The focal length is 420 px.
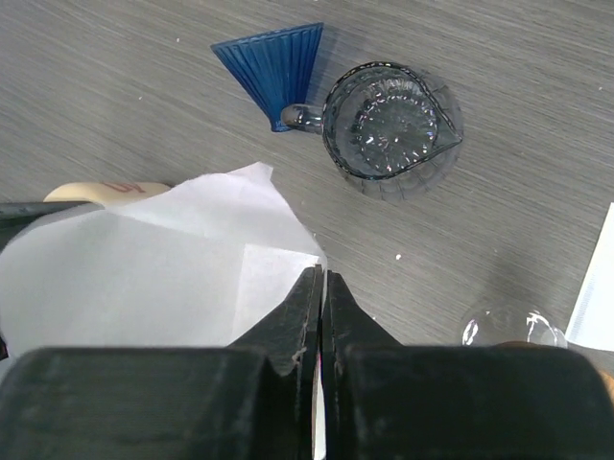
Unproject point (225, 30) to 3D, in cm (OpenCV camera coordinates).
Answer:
(-7.8, -19.3, 40.4)

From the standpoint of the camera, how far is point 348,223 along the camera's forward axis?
1.253 feet

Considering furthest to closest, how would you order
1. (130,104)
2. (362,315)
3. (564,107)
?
(130,104)
(564,107)
(362,315)

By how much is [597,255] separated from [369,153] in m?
0.20

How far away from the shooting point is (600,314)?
0.32 m

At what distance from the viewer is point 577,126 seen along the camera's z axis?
12.16 inches

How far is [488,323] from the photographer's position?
1.140 feet

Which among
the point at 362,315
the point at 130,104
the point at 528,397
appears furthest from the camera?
the point at 130,104

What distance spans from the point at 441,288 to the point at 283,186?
174 millimetres

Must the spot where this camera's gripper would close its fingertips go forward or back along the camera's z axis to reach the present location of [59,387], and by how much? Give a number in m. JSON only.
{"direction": "back", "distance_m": 0.116}

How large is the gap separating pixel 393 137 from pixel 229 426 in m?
0.33

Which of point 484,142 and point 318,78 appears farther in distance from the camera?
point 318,78

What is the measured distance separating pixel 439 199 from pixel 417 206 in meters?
0.02

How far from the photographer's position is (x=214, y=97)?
1.366 ft

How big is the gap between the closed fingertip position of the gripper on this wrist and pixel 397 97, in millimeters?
222

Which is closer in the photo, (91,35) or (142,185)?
(142,185)

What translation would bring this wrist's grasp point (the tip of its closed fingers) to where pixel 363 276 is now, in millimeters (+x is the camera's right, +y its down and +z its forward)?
(47, 26, 233)

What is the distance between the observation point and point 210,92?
417 millimetres

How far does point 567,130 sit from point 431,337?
0.672 feet

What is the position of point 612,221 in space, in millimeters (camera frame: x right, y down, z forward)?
(238, -6, 307)

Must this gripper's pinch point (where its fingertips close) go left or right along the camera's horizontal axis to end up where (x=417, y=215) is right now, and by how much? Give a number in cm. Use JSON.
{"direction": "right", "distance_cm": 9.2}

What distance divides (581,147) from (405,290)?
7.22 inches

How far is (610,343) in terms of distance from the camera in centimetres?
31.6

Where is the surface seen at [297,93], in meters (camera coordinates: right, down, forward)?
(-0.007, -0.116, 0.352)

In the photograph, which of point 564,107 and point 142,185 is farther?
point 142,185

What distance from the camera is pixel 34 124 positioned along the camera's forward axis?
0.50 m

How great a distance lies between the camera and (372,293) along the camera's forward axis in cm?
38.1
